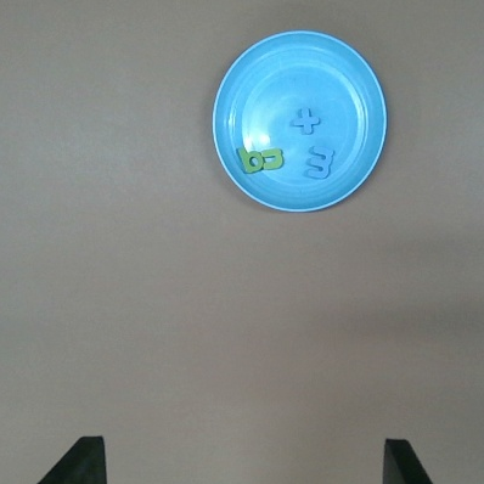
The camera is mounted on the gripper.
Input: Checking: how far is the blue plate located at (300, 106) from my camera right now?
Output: about 0.554 m
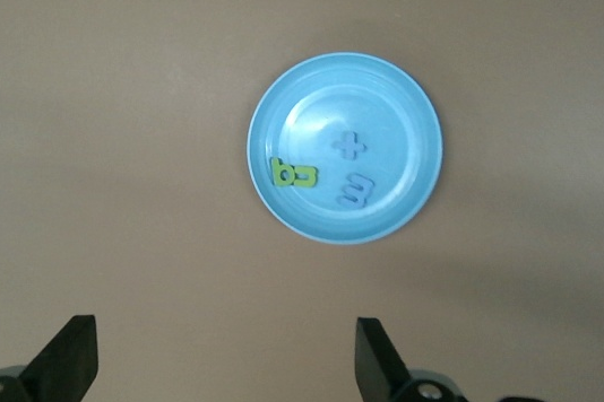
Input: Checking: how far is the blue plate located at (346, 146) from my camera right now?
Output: about 0.469 m
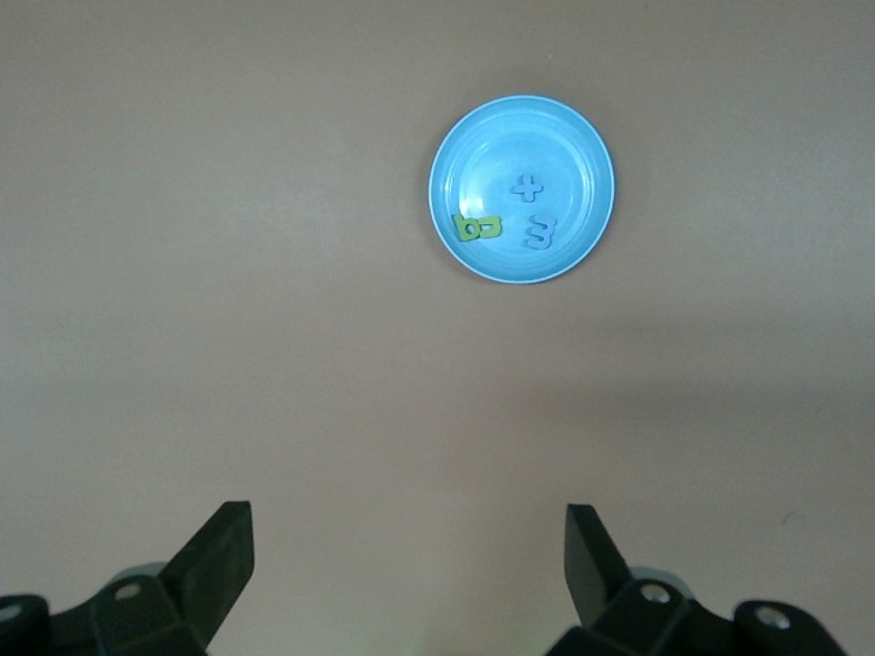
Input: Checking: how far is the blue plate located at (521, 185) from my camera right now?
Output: about 0.590 m
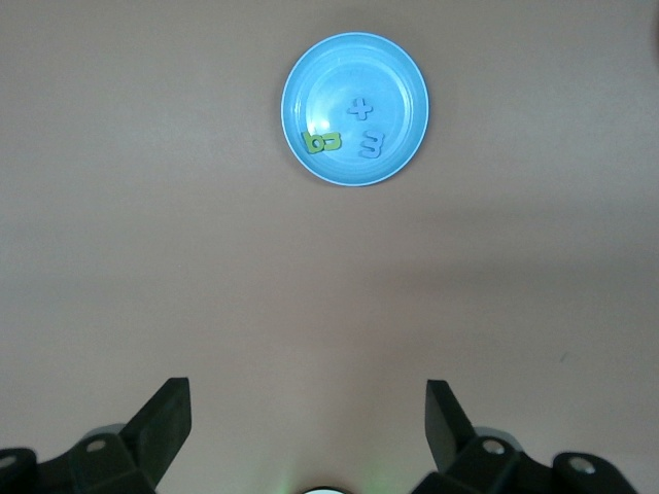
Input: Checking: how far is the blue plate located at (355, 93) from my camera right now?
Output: about 0.550 m
